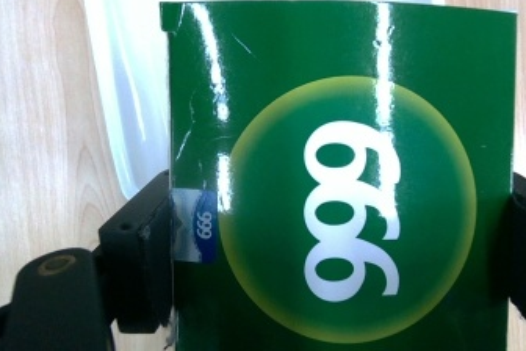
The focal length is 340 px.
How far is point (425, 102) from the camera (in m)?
0.073
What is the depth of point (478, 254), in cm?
7.8
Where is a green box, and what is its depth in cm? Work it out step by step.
Pixel: (342, 97)
Opposite edges: (171, 175), (509, 175)
Span in pixels = 509 - 171 = 338 px
Physical span: about 7.6 cm
Distance from the camera = focal length * physical span / span in pixels = 340 * 7.6 / 338 = 7.6 cm
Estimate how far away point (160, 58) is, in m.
0.279
